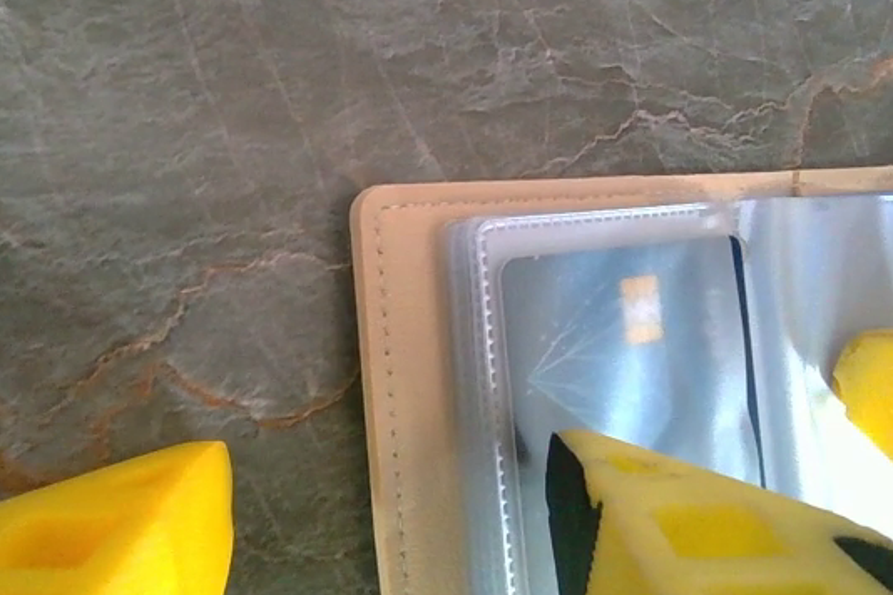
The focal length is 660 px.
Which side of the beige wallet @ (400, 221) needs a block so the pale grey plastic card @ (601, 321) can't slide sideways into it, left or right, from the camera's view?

Right

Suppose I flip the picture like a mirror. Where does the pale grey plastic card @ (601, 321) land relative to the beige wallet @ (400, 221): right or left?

Left

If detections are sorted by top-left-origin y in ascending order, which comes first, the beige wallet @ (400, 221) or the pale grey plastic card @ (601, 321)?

The beige wallet

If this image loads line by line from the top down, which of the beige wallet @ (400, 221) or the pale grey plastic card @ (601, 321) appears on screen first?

The beige wallet

